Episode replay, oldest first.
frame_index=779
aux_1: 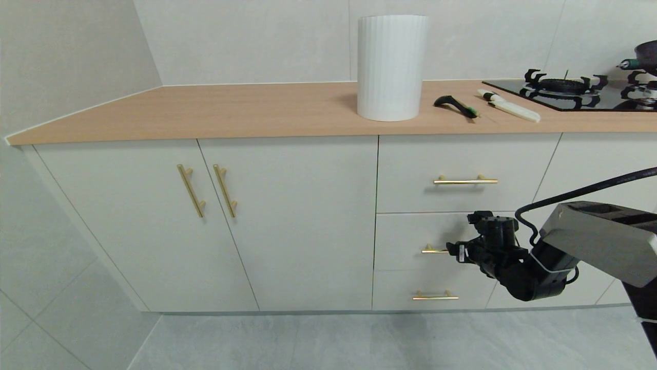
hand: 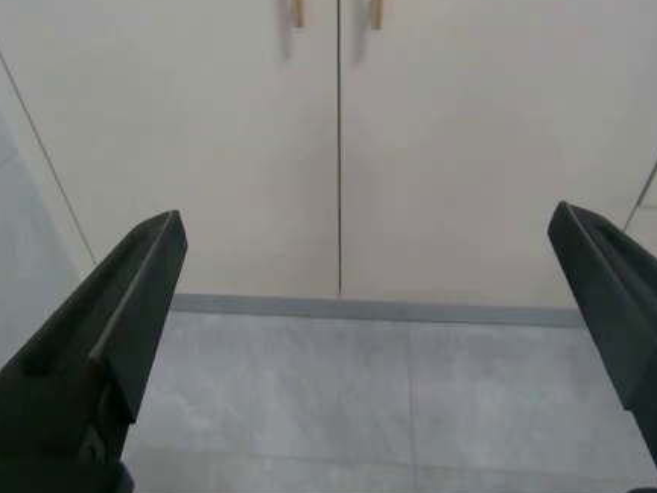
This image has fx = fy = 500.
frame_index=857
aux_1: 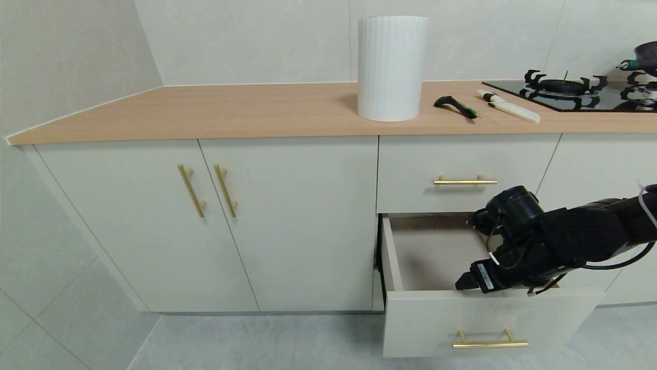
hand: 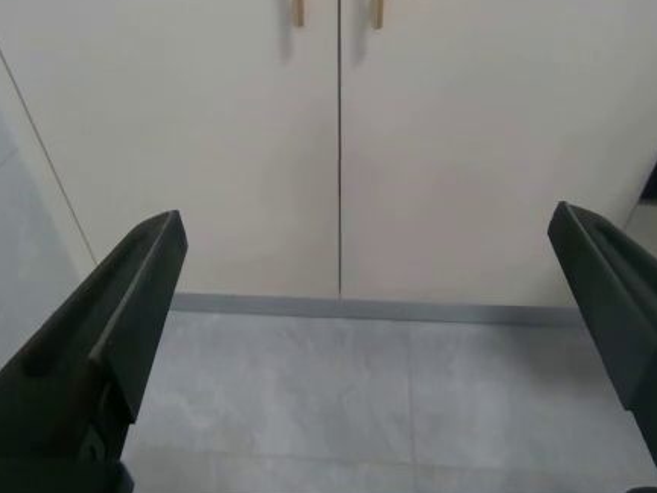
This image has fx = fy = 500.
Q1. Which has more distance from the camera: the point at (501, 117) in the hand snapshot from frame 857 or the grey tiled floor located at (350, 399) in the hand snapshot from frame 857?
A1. The grey tiled floor located at (350, 399) in the hand snapshot from frame 857

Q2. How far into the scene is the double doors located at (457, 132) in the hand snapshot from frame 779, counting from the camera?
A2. About 60.5 centimetres

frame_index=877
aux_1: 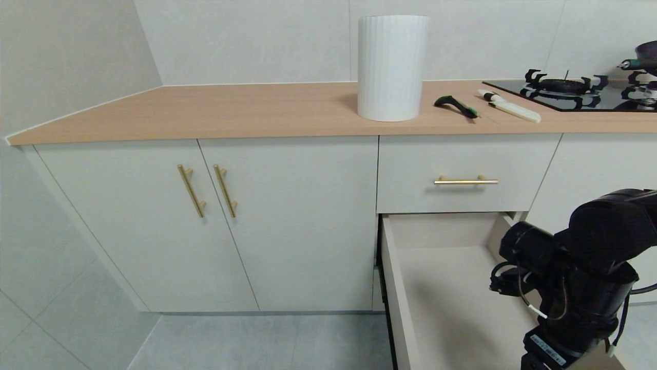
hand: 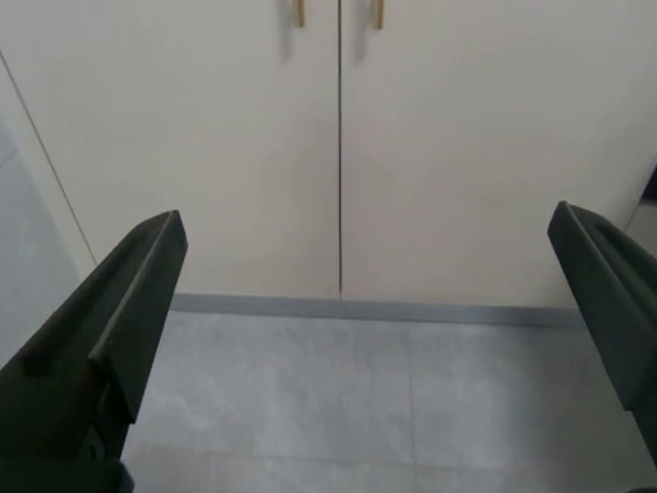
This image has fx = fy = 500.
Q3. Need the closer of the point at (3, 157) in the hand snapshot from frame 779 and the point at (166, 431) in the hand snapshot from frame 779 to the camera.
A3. The point at (3, 157) in the hand snapshot from frame 779

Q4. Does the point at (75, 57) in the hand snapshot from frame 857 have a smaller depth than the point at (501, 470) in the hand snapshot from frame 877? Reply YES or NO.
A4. YES

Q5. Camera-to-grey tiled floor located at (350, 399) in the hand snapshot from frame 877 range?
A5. About 81.3 centimetres

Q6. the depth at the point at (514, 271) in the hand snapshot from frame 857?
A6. About 75.4 centimetres

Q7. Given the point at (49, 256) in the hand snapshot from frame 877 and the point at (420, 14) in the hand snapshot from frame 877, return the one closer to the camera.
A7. The point at (420, 14) in the hand snapshot from frame 877

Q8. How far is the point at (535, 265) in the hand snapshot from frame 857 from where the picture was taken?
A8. About 74.3 centimetres

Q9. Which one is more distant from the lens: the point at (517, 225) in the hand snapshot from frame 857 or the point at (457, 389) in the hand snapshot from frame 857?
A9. The point at (457, 389) in the hand snapshot from frame 857

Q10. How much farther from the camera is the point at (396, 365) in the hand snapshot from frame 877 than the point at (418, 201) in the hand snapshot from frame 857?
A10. 17.6 centimetres

